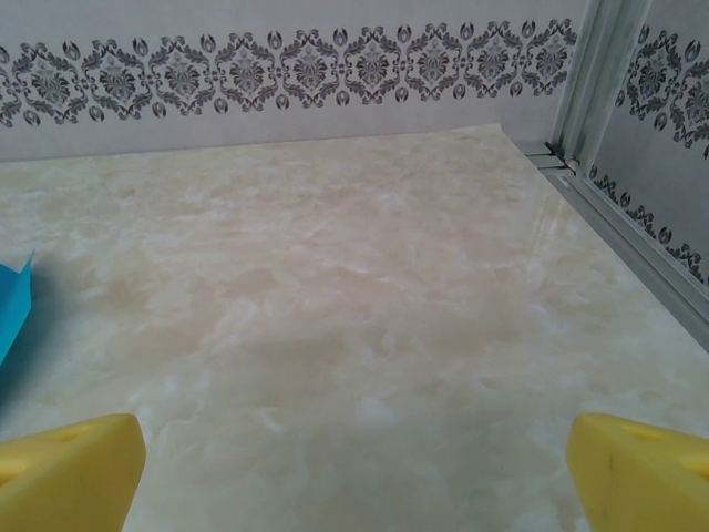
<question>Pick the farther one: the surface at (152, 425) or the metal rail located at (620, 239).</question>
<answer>metal rail located at (620, 239)</answer>
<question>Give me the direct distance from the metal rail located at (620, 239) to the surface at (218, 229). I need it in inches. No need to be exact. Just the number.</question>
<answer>13</answer>
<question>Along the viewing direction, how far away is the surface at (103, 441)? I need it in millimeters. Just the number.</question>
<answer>80</answer>
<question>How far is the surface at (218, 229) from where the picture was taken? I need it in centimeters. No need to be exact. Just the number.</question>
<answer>33</answer>
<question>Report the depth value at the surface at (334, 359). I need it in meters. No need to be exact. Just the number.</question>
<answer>0.24</answer>
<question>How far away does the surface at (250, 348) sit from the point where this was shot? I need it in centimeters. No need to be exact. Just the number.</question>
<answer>24</answer>
